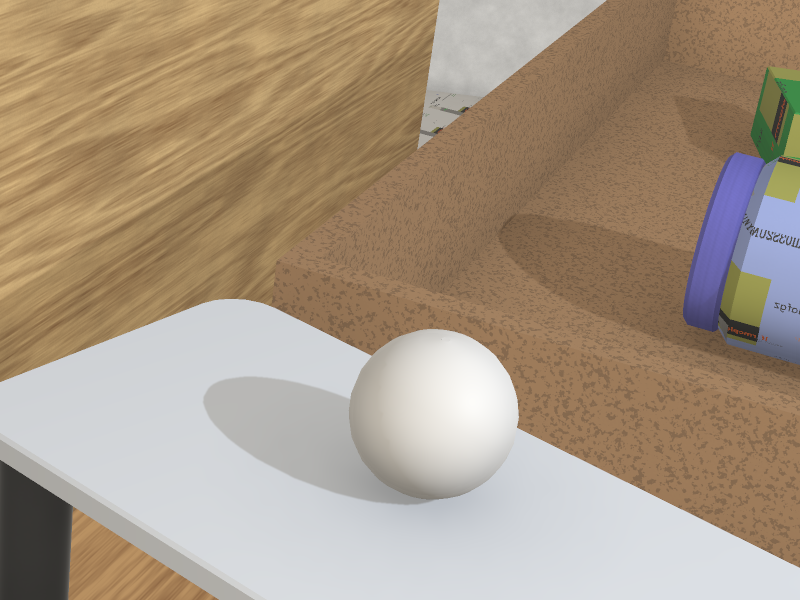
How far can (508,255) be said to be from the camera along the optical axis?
0.711 m

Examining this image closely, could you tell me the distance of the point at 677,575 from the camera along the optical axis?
381 mm

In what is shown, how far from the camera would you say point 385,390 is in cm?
37.6

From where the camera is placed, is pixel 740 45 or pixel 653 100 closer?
pixel 653 100

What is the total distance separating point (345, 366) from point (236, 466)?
66mm

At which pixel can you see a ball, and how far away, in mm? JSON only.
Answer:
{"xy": [433, 414], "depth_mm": 371}

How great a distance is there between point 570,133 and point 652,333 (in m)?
0.194

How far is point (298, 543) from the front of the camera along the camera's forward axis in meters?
0.372

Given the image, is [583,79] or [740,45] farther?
[740,45]

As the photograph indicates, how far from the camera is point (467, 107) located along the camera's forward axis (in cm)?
374.6

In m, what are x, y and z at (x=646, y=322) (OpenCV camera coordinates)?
(0.106, 0.010, 0.667)

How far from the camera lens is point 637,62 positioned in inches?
37.28

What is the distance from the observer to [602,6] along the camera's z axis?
2.795ft

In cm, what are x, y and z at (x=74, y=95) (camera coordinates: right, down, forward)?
(-15.8, -10.0, 75.6)

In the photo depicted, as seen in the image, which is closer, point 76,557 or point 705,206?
point 76,557

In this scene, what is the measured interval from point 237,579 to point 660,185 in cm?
51.1

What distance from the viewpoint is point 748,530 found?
0.475 m

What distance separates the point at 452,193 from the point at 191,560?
302 millimetres
